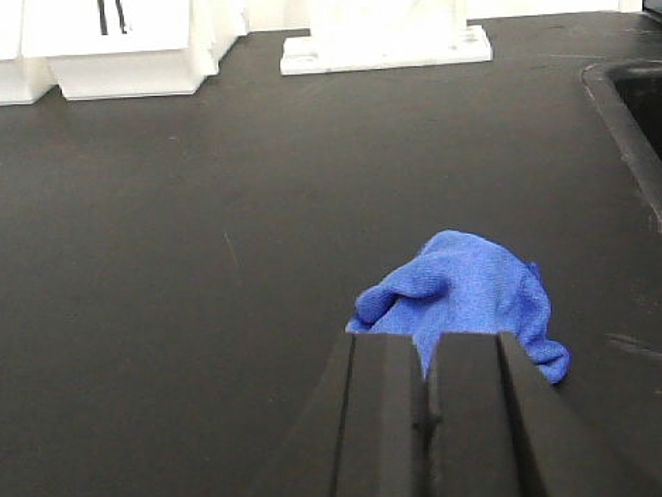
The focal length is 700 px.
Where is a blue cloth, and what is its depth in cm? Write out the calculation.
Location: (464, 283)
Edge pixels: (364, 292), (549, 311)
Span in the image = sqrt((549 - 364)**2 + (311 - 292)**2) = 186 px
Actual span ~ 8.7 cm
Distance from the camera = focal length * actual span / span in the image = 700 * 8.7 / 186 = 32.7 cm
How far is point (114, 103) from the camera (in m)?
0.680
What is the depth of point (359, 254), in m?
0.431
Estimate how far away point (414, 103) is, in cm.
64.3
